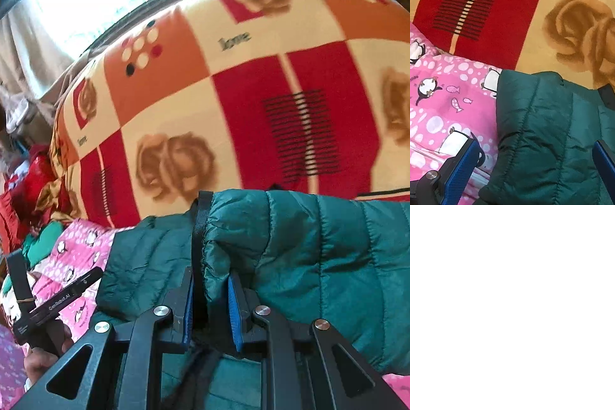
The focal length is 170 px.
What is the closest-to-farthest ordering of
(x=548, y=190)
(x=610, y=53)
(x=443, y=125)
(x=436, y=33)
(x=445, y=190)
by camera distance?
(x=445, y=190)
(x=548, y=190)
(x=443, y=125)
(x=610, y=53)
(x=436, y=33)

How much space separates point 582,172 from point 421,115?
193mm

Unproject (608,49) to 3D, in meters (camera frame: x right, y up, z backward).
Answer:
(0.177, 0.099, -0.262)

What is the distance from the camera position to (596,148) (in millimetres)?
99

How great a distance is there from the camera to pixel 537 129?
0.158m

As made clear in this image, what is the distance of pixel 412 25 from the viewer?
281 mm

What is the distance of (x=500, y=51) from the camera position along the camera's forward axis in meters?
0.294

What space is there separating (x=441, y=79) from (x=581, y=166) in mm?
220

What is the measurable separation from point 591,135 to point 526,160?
8.6cm

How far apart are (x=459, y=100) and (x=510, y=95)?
0.078 meters

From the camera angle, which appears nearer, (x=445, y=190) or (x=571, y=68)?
(x=445, y=190)

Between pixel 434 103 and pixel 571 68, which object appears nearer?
pixel 434 103

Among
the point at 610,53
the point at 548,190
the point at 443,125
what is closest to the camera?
the point at 548,190

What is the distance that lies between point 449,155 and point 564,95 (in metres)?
0.154

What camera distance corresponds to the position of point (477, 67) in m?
0.273

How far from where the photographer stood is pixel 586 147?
0.524 ft

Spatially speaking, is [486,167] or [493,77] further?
[493,77]

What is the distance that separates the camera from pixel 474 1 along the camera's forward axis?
283 millimetres

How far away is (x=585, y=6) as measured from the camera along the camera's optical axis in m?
0.248

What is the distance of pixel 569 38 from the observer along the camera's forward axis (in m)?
0.269

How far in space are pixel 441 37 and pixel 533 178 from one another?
1.015 feet

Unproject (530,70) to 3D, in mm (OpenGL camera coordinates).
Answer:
(31, 57, -294)

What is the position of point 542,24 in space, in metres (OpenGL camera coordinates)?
(0.050, 0.140, -0.272)
